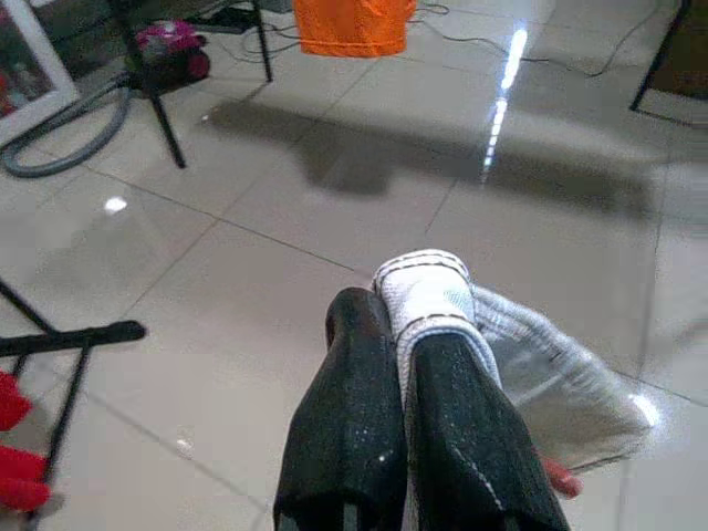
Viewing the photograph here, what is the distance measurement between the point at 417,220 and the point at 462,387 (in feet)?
3.453

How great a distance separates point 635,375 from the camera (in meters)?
0.849

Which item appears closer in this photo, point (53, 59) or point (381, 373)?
point (381, 373)

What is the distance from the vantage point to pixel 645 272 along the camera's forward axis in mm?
970

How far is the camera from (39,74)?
135.6 centimetres

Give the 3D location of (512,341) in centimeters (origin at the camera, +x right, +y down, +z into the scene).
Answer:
(3.8, 1.9, 11.0)

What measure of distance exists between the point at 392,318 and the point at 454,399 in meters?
0.026

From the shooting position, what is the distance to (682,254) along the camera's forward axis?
3.244ft

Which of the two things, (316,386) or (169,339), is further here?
(169,339)

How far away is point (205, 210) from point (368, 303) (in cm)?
116.6

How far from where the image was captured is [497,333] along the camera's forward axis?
0.362ft

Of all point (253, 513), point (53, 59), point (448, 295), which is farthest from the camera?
point (53, 59)

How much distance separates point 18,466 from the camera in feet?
2.542

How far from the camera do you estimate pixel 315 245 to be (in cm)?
107.7

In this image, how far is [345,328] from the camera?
0.078m

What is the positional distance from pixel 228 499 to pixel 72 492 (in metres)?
0.285

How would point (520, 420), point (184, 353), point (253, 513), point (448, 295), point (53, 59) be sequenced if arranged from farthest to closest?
point (53, 59), point (184, 353), point (253, 513), point (448, 295), point (520, 420)

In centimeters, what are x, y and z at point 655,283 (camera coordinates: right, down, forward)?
(64.0, 3.8, 95.3)

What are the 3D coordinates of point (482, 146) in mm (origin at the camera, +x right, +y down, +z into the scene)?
(349, -331, 1243)

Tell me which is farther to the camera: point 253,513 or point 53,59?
point 53,59

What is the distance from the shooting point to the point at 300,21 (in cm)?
75.8

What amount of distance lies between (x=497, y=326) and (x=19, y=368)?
112.9 cm

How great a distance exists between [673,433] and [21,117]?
184.6 cm
